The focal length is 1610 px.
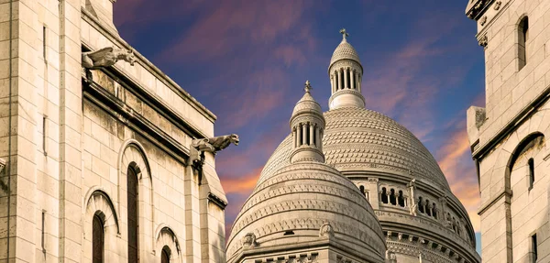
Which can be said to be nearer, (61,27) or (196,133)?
(61,27)

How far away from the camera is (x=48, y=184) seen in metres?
31.5

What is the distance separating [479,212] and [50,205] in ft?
42.8

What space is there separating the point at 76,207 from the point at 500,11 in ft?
47.8

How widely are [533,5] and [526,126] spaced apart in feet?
11.4

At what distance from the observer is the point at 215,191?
39594mm

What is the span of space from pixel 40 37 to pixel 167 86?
6434 mm

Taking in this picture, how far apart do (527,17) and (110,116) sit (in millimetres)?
11482

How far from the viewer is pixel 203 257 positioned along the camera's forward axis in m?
38.3

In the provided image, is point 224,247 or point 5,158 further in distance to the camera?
point 224,247

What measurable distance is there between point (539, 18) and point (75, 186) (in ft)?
44.0

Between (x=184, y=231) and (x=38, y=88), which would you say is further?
(x=184, y=231)

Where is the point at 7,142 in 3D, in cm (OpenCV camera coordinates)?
(-513, 21, 3083)

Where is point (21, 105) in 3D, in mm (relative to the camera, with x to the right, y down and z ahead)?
(-4923, -498, 31203)

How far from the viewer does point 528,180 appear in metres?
38.5

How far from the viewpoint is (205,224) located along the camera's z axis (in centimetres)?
3872

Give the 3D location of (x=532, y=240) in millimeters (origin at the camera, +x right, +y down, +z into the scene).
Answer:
(6022, 2555, 37625)

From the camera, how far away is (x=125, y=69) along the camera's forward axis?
36.4 metres

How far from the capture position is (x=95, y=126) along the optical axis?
34781 mm

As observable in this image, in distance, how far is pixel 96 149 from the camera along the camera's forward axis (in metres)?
34.6

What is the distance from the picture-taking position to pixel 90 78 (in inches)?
1361
